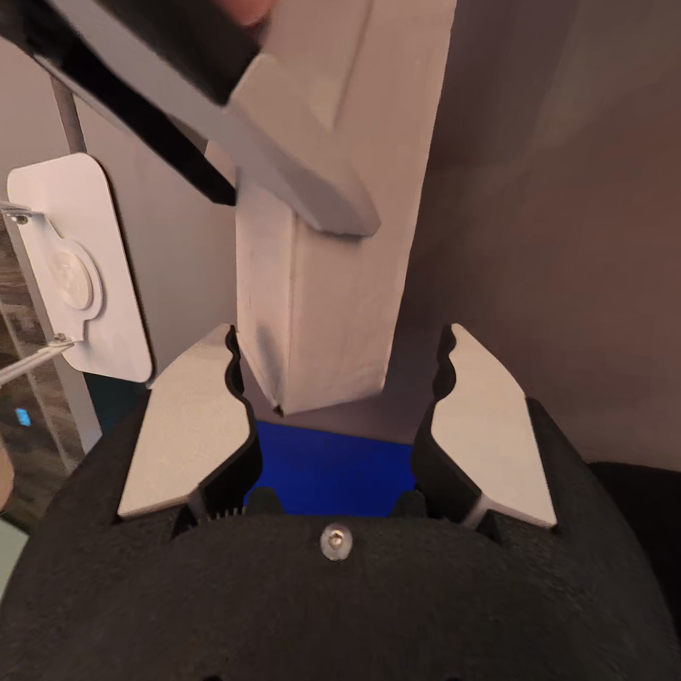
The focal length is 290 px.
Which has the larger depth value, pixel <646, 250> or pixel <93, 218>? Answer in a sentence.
Pixel <93, 218> is more distant.

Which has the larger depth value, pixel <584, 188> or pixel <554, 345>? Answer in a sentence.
Pixel <554, 345> is more distant.

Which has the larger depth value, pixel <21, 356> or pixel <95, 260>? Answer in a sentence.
Pixel <21, 356> is more distant.

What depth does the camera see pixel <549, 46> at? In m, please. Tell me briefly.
Around 0.136 metres.

